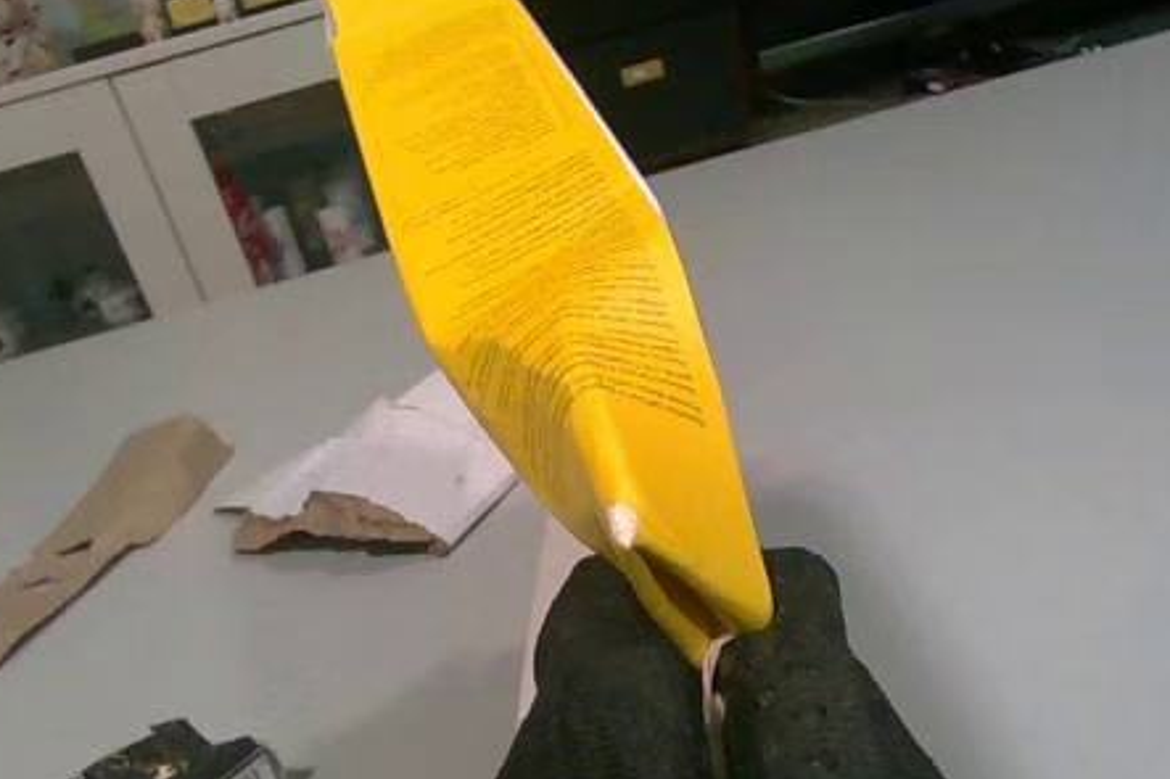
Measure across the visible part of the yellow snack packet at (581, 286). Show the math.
Physical size ≈ 2.9 cm
Opposite edges: (428, 350), (674, 248)
Size in the image = √((674 - 428)² + (350 - 248)²) = 266 px
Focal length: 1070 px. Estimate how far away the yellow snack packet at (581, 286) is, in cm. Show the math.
Depth = focal length × physical size / size in the image = 1070 × 2.9 / 266 = 11.7 cm
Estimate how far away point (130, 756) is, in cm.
25.3
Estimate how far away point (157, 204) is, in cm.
112.8
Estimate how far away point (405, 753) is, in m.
0.27
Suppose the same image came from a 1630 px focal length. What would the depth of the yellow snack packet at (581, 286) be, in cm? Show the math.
Depth = focal length × physical size / size in the image = 1630 × 2.9 / 266 = 17.8 cm
